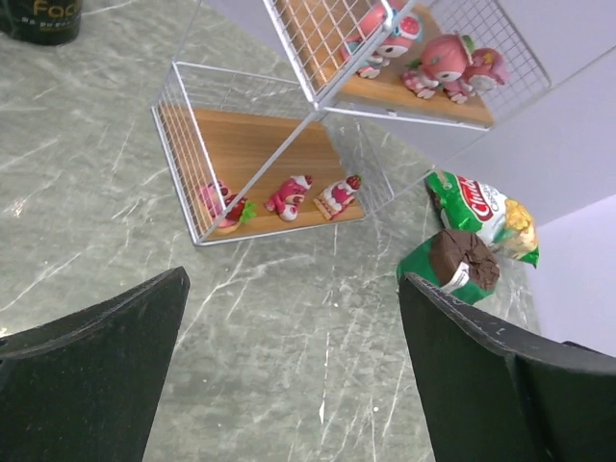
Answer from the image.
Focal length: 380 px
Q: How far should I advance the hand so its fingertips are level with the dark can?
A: 34.3cm
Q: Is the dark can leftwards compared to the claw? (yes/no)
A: yes
